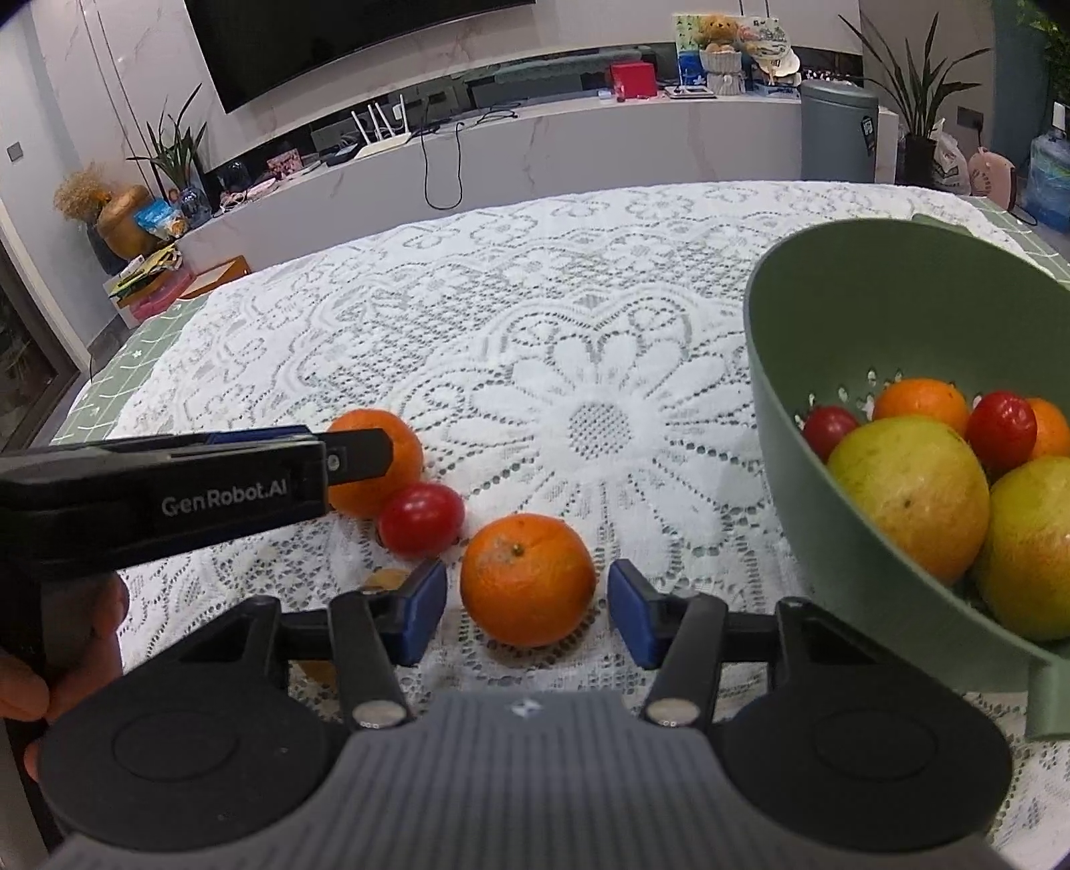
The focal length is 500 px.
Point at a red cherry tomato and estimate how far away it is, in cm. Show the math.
Position in the image: (421, 520)
Endpoints: (400, 556), (443, 486)
Size in the image = sqrt((443 - 400)^2 + (556 - 486)^2) = 82 px
Actual size ≈ 3.3 cm
Distance from the camera = focal length * actual size / size in the image = 500 * 3.3 / 82 = 20.1 cm
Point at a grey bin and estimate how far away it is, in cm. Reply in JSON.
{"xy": [837, 110], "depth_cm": 96.0}
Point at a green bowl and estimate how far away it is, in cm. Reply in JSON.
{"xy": [852, 303], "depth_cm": 18.2}
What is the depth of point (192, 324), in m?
0.472
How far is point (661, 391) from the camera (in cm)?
23.8
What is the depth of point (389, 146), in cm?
143.2
